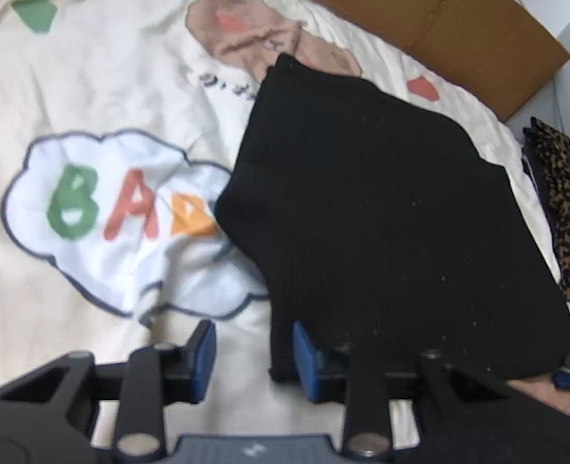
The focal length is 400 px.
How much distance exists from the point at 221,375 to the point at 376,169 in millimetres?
184

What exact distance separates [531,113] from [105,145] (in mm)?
725

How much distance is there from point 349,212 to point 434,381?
17.0 centimetres

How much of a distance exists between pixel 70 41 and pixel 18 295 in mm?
223

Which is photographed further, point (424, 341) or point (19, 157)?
point (424, 341)

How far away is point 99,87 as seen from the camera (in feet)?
0.80

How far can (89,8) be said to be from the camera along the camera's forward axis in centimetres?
28.9

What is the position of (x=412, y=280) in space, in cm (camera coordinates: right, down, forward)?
(8.2, 3.1, 24.0)

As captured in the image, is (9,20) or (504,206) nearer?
(9,20)

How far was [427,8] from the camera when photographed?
54.5cm

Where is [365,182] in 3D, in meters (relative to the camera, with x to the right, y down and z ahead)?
(0.056, -0.034, 0.269)

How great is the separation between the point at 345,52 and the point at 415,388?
0.46 meters

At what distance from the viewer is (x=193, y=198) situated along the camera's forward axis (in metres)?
0.23

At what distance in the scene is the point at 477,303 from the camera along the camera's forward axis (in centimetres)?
26.9

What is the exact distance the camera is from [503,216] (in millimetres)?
351

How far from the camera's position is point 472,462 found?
0.05 metres

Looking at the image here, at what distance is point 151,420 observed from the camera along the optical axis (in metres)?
0.07

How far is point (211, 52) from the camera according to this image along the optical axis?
32.4 cm

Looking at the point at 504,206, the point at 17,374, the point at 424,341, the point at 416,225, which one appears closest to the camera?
the point at 17,374

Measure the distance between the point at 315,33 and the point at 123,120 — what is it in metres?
0.32

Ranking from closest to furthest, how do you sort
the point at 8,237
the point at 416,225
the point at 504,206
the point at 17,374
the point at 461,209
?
the point at 17,374
the point at 8,237
the point at 416,225
the point at 461,209
the point at 504,206

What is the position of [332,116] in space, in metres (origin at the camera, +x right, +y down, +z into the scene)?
(0.038, -0.091, 0.298)

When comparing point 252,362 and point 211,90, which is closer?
point 252,362
